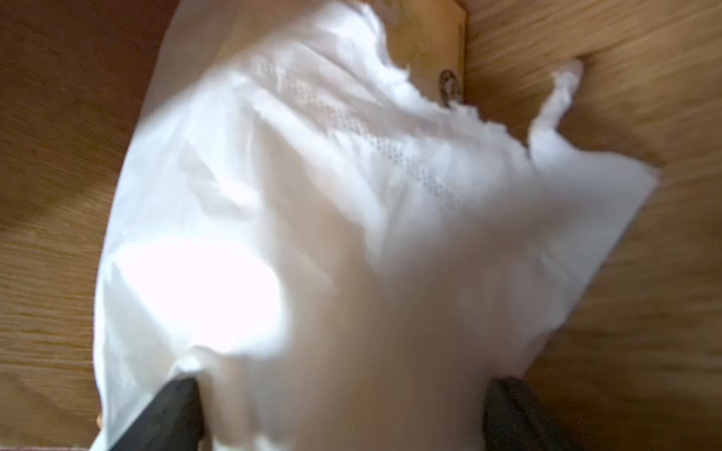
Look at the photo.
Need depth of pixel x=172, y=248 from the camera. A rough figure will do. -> 109 mm
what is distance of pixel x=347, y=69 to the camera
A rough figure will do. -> 118 mm
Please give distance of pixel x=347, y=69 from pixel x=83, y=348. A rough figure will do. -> 122 mm
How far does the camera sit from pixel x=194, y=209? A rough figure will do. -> 109 mm
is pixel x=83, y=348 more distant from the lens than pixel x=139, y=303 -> yes
